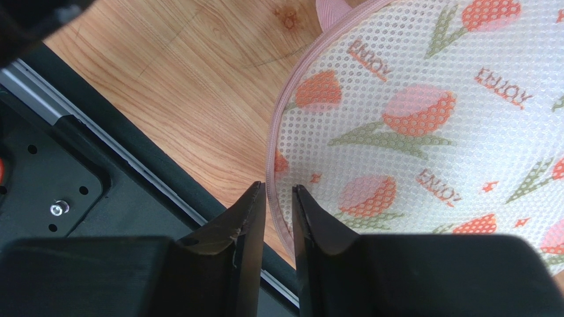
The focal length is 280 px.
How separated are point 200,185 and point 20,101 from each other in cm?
12.7

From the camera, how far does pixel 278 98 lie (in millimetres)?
140

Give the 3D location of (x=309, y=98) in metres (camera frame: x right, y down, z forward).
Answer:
(0.015, -0.028, 0.135)

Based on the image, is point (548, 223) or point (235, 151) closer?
point (548, 223)

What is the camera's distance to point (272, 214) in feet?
0.495

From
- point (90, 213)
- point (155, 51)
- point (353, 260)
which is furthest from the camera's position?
point (90, 213)

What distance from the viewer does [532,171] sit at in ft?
0.399

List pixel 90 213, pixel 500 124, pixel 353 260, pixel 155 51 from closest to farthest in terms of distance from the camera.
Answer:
pixel 353 260 < pixel 500 124 < pixel 155 51 < pixel 90 213

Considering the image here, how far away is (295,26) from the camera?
6.48 inches

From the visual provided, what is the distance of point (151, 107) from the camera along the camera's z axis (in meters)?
0.182

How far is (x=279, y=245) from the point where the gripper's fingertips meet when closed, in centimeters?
7.4

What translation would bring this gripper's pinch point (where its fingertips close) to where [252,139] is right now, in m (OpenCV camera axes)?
(-0.016, -0.029, 0.035)

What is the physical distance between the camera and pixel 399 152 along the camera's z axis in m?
0.129

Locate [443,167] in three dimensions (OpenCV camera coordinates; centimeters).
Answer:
(7.4, 0.5, 12.6)

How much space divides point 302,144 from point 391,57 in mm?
56

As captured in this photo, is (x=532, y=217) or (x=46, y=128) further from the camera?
(x=46, y=128)

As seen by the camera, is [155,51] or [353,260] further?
[155,51]

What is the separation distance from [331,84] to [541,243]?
5.14 inches

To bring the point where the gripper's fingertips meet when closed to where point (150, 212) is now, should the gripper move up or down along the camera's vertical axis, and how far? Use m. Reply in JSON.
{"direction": "down", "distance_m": 0.022}

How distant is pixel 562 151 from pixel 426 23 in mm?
78

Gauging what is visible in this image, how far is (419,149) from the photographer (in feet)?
0.416

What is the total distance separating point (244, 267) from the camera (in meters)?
0.072

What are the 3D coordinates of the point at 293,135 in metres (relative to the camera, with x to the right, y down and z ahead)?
(0.007, -0.011, 0.140)

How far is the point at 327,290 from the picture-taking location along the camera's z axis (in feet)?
0.174

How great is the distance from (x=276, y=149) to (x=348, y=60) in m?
0.054

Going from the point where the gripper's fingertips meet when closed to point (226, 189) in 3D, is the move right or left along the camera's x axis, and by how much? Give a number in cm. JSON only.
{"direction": "left", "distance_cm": 3.5}

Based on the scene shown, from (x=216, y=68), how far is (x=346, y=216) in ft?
0.377
